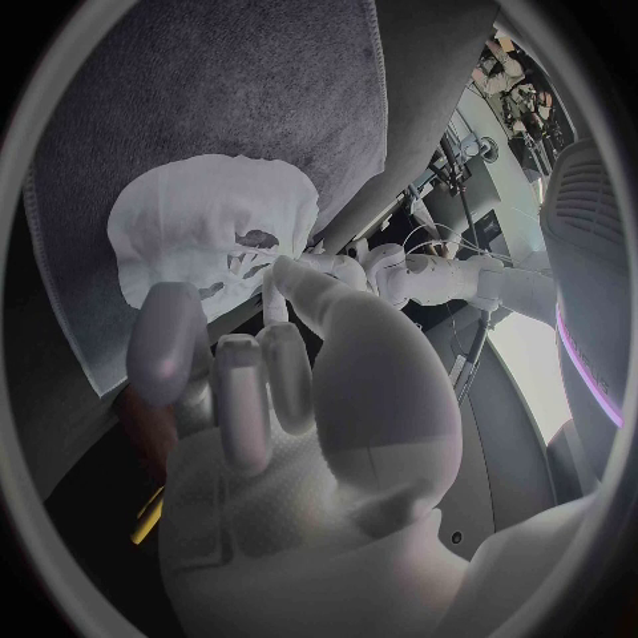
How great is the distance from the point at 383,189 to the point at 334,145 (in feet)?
0.958

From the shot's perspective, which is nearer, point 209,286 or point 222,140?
point 222,140

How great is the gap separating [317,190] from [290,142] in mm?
85

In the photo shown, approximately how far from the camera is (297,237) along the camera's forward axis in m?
0.241

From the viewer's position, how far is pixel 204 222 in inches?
3.79

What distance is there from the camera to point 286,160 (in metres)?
0.108

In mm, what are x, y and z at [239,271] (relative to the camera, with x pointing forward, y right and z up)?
(194, -86, 43)

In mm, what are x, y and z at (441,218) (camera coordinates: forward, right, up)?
(974, 883, 550)

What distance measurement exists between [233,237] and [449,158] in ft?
2.625

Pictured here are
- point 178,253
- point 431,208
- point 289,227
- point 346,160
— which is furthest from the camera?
point 431,208

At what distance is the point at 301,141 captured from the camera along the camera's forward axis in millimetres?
100

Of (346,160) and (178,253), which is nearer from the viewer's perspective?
(178,253)

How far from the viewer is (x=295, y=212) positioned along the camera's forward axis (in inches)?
7.11

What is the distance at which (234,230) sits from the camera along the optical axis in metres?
0.130

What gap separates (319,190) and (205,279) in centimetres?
14.3

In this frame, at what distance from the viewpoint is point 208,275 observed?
0.152 metres

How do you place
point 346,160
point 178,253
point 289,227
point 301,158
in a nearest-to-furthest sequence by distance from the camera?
point 178,253, point 301,158, point 346,160, point 289,227

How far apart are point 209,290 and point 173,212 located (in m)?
0.116

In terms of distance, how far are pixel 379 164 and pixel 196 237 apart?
0.808ft

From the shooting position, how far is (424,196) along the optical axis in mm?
1021

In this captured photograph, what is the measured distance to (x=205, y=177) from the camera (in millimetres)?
72

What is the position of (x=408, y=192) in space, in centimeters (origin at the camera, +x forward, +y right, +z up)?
(106.0, 68.3, 72.8)
